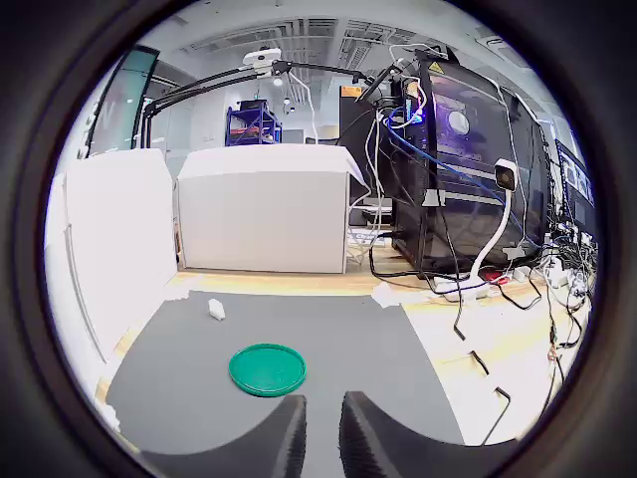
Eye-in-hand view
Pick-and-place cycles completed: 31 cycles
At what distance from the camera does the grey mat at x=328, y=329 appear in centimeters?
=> 36.3 centimetres
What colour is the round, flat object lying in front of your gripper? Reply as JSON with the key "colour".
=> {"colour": "green"}
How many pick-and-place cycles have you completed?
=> I have completed 31 pick-and-place cycles.
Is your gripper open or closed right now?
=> My gripper is open, with a gap between its two dark fingers.
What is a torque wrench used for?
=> A torque wrench is used to tighten a bolt or nut to a specific torque.
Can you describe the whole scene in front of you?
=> I'm looking at a workbench in an indoor workspace, with a mat holding a round, shallow object and a small white item. White boxes or panels stand behind and to the left of the mat, and a large black machine with many cables is on the right. Farther back there are shelves and ceiling lights.
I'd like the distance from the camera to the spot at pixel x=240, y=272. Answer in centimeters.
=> 54.3 centimetres
